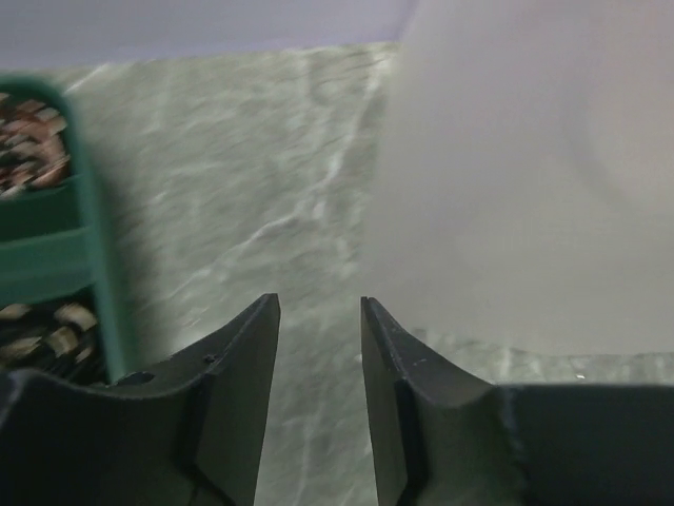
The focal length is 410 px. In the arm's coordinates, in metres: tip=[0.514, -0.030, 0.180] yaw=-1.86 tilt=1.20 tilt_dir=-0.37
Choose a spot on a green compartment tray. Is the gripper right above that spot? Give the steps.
Green compartment tray: at (57, 247)
Where the gripper would land: (283, 346)
Offset right in the image ~ -0.133 m
Offset up in the image ~ 0.043 m
Image right, in the arm's axes = (cos(yaw), sin(yaw)) = (cos(-1.86), sin(-1.86)) = (-0.285, -0.958)
Image up, in the arm's axes = (-sin(yaw), cos(yaw)) = (0.958, -0.285)
Move = offset right * image right + offset up * image up = -0.133 * (-0.285, -0.958) + 0.043 * (0.958, -0.285) = (0.079, 0.115) m
Goal = tip + move = (0.514, -0.030) + (0.079, 0.115) = (0.593, 0.085) m
Distance to move = sqrt(0.079**2 + 0.115**2) = 0.140 m
Lined up (within 0.02 m)? 0.140 >= 0.02, so no
